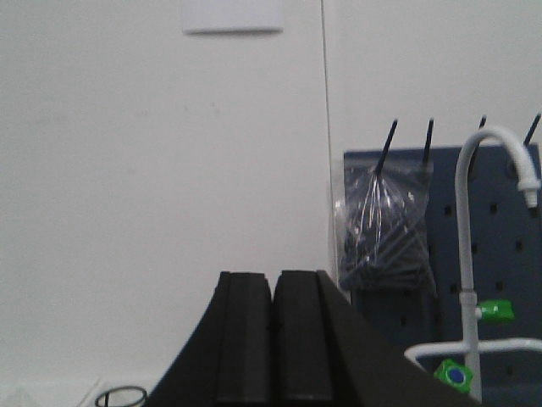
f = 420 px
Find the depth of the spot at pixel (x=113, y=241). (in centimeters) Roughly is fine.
84 centimeters.
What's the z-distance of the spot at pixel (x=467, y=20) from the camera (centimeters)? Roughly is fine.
90 centimeters.
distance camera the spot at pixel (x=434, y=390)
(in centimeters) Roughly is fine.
7 centimeters.
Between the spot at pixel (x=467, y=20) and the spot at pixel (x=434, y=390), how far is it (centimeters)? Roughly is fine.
100 centimeters.
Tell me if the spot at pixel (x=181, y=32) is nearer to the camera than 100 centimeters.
Yes.
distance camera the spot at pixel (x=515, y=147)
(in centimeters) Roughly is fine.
54 centimeters.
